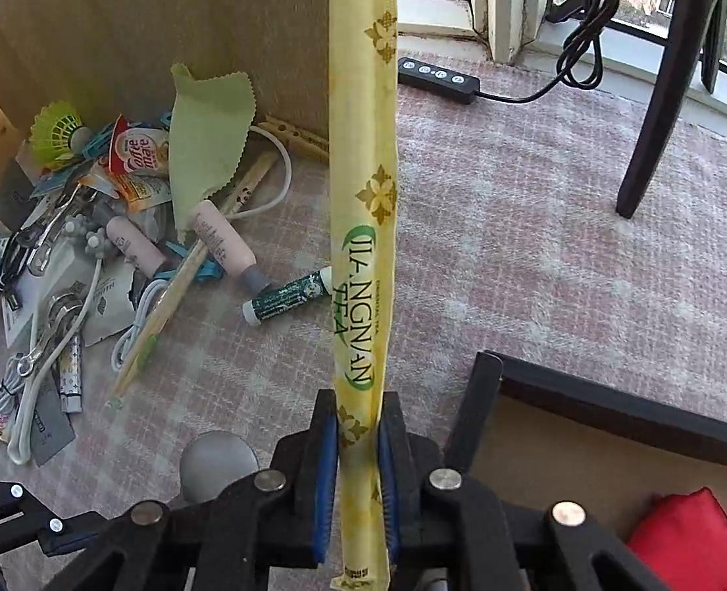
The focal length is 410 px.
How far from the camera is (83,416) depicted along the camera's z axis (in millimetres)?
254

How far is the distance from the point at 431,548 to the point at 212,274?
0.224 metres

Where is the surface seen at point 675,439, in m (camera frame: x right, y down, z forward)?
(0.157, 0.072, 0.149)

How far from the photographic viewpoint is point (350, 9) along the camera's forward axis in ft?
0.247

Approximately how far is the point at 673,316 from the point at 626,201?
75 millimetres

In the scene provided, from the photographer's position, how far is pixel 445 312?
0.724ft

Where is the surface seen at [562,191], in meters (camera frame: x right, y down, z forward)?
(0.125, -0.065, 0.227)

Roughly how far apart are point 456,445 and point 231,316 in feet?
0.528

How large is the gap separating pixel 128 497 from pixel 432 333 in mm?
239

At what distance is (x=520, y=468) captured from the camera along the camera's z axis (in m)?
0.186

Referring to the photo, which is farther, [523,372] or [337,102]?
[523,372]

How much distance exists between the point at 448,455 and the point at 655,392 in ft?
0.437

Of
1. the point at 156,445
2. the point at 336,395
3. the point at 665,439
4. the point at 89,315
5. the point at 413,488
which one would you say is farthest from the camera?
the point at 89,315

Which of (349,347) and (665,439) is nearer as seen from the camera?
(349,347)

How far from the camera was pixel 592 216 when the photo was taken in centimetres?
21.8

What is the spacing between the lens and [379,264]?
0.093 metres

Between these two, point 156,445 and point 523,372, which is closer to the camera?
point 523,372

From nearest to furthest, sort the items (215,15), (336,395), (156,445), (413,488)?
(413,488)
(336,395)
(215,15)
(156,445)

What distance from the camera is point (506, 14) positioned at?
8.63 inches

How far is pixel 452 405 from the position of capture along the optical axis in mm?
206

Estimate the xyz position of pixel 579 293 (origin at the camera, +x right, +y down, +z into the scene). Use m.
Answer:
(0.123, -0.001, 0.208)

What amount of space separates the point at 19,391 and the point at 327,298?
311 millimetres

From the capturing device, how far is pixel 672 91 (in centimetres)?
14.3
